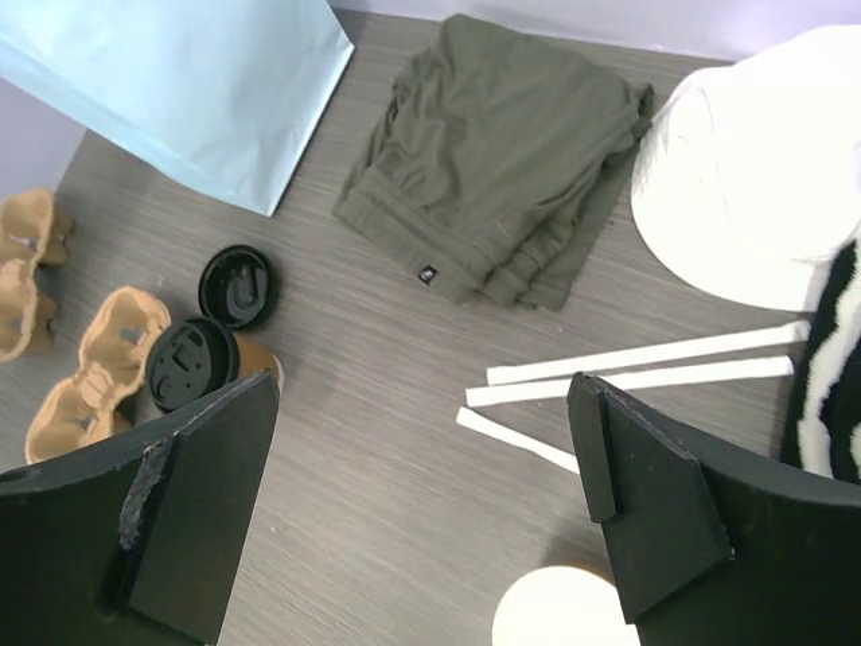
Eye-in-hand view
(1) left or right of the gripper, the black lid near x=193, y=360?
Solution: left
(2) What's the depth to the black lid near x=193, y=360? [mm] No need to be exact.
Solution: 422 mm
